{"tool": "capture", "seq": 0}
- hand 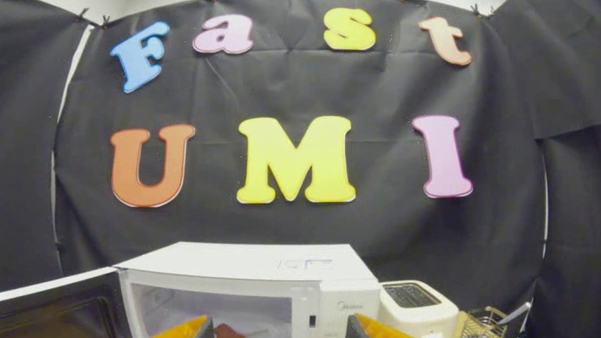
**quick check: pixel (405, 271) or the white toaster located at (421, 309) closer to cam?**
The white toaster located at (421, 309) is nearer.

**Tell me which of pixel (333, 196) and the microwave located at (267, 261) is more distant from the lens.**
I'd go with pixel (333, 196).

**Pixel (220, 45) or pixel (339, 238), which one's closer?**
Should be pixel (339, 238).

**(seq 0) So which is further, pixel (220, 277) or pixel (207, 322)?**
I'd go with pixel (220, 277).

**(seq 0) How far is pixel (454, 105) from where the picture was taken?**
The camera is 0.832 m from pixel (454, 105).

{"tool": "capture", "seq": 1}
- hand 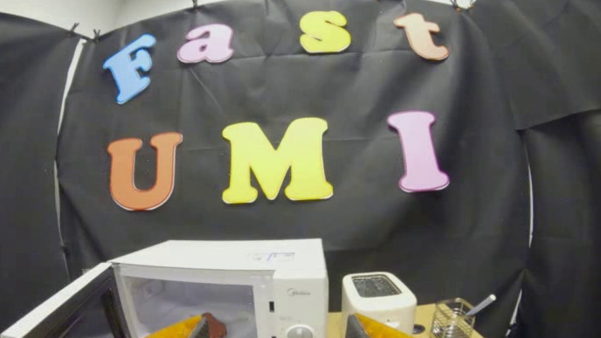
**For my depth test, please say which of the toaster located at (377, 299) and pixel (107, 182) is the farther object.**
That's pixel (107, 182).

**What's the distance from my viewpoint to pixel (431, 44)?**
Somewhere near 0.910 m.

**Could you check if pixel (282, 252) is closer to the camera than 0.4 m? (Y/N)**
N

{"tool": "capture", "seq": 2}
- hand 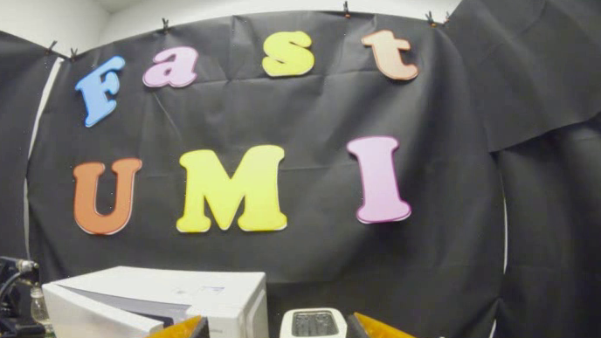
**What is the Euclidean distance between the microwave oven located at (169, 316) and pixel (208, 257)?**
Best guess: 0.443 m.

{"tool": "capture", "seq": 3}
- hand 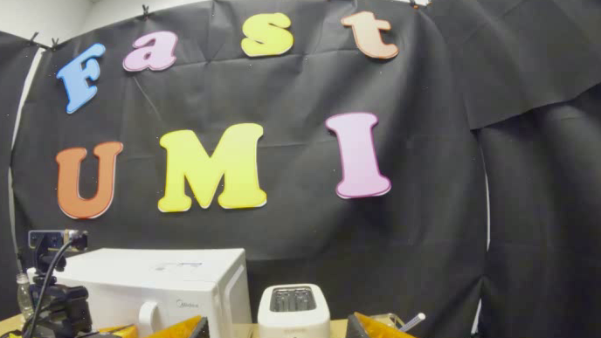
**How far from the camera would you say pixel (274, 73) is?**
Looks like 0.913 m.

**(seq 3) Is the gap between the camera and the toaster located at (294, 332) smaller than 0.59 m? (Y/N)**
Y

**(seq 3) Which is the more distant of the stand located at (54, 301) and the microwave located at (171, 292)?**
I think the microwave.

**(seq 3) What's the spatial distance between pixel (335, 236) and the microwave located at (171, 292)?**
About 0.540 m.

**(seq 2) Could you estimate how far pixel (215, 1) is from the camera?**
Approximately 1.171 m.

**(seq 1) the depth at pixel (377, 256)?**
Its depth is about 0.802 m.

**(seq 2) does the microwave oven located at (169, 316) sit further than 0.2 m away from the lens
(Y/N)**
Y

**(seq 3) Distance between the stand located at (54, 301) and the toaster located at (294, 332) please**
About 0.360 m.

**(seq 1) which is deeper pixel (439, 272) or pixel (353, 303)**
Pixel (439, 272), I'd say.

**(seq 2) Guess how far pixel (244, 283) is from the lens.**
The depth is 0.506 m.

